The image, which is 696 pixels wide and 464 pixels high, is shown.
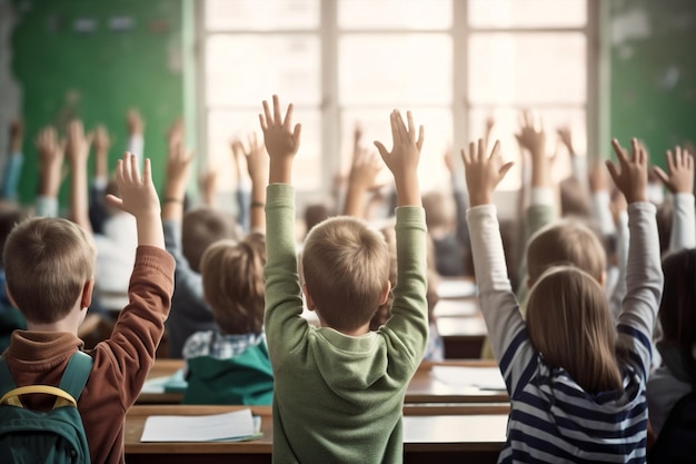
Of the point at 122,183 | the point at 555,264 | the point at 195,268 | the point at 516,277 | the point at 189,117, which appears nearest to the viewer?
the point at 122,183

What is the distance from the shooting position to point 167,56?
23.5 ft

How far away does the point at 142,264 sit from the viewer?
1.56 metres

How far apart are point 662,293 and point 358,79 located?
5.92 m

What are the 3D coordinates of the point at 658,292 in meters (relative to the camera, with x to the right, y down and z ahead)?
(0.61, 0.12, 1.79)

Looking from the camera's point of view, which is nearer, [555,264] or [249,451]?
[249,451]

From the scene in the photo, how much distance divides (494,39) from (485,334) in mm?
4855

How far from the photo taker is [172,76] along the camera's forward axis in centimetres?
718

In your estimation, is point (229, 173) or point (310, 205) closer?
point (310, 205)

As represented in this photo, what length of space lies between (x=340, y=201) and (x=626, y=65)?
3860mm

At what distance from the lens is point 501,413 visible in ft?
6.78

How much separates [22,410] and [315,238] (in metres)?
0.57

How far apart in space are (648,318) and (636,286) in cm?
8

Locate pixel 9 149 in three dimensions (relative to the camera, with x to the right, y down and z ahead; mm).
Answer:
(-2646, -643, 7098)

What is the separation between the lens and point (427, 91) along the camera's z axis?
300 inches

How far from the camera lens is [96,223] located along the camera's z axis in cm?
455

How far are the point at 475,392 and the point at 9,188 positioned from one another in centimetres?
295

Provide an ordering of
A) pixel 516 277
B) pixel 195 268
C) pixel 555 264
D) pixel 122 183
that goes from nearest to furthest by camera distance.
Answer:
pixel 122 183 < pixel 555 264 < pixel 195 268 < pixel 516 277

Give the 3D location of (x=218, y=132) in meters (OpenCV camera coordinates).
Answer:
(-1.08, -0.82, 7.57)

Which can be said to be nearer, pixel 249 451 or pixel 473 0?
pixel 249 451

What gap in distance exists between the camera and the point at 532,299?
5.55ft

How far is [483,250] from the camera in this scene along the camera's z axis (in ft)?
5.88

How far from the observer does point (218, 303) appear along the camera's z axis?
2250 millimetres
